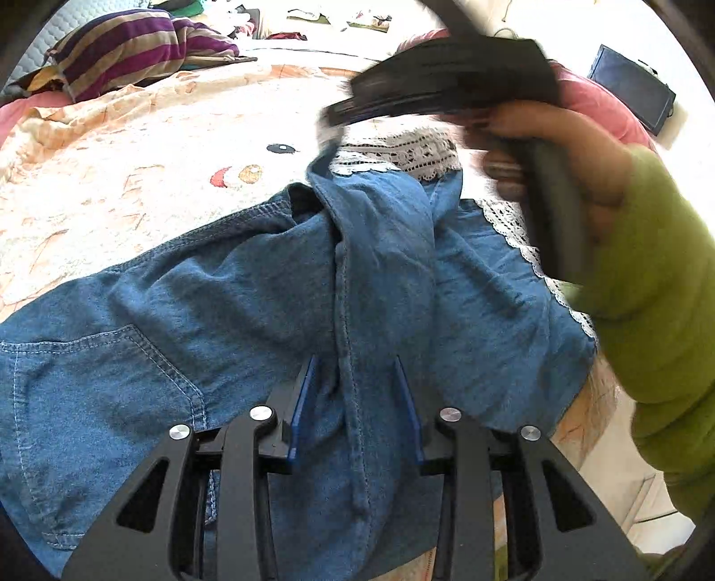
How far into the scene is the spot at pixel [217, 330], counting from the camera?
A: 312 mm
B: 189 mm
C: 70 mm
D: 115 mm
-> D
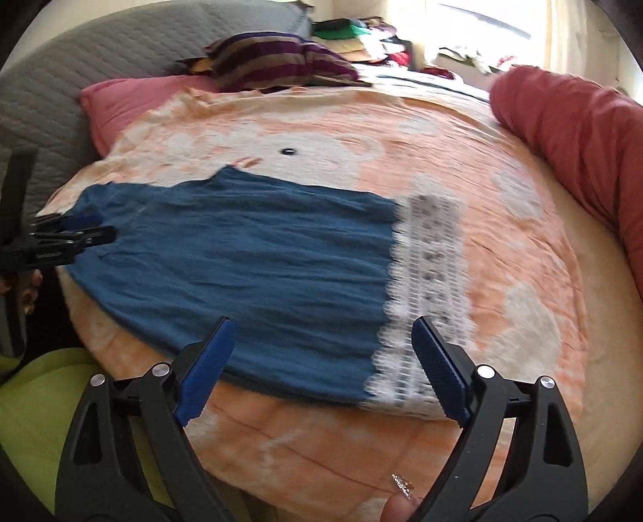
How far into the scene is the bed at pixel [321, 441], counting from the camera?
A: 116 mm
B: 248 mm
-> A
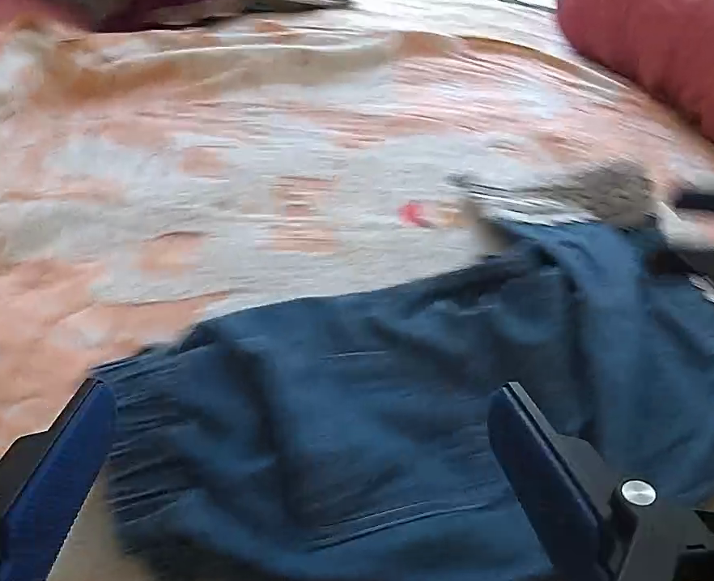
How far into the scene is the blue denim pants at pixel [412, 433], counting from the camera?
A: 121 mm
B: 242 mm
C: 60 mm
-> B
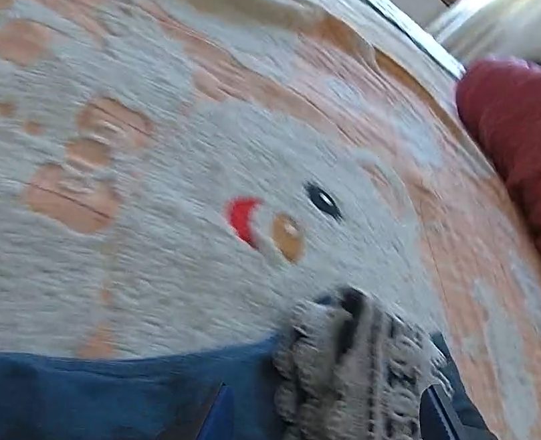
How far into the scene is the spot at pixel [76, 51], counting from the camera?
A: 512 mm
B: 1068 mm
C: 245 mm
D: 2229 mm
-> C
